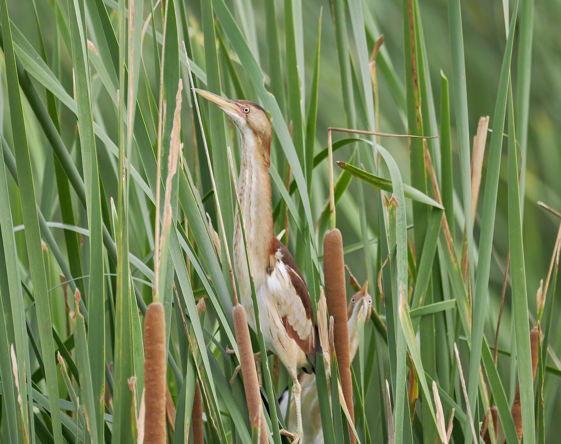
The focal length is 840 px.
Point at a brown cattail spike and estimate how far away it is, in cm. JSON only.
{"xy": [338, 311], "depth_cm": 72.9}
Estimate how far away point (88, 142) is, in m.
0.637
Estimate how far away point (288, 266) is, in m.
0.925
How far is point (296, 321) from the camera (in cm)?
93.0
